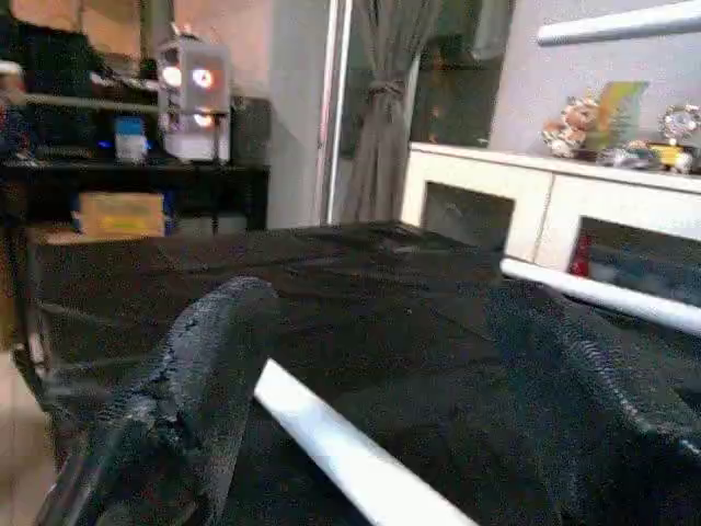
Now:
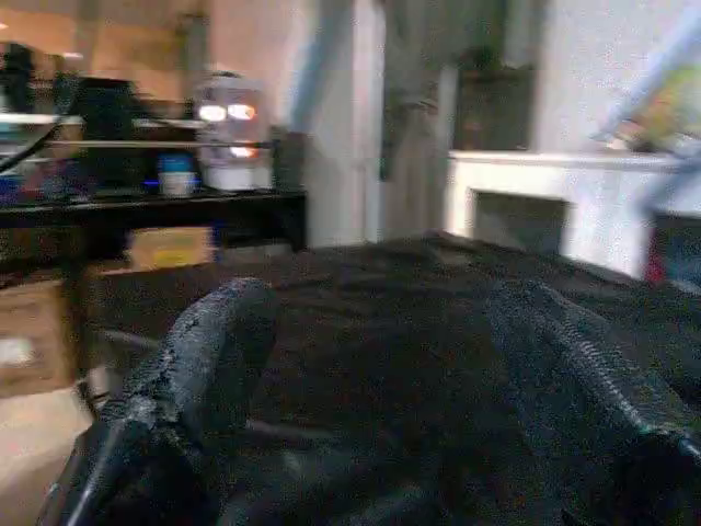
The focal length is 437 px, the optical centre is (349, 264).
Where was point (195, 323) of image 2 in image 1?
on the gripper
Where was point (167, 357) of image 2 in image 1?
on the gripper
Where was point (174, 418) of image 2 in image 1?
on the gripper
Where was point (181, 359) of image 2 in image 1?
on the gripper
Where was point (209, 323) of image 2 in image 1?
on the gripper
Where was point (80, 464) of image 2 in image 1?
on the gripper
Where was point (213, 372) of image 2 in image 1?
on the gripper
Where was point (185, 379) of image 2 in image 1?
on the gripper
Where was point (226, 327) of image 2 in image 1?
on the gripper
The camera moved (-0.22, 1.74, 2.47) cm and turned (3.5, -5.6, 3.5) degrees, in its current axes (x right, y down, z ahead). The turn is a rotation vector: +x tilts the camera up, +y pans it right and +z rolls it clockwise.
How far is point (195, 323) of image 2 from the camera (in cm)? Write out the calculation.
In image 1: it moves with the camera, so can't triangulate
Estimated depth: about 7.9 cm
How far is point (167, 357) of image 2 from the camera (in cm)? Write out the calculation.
In image 1: it moves with the camera, so can't triangulate
Estimated depth: about 7.2 cm
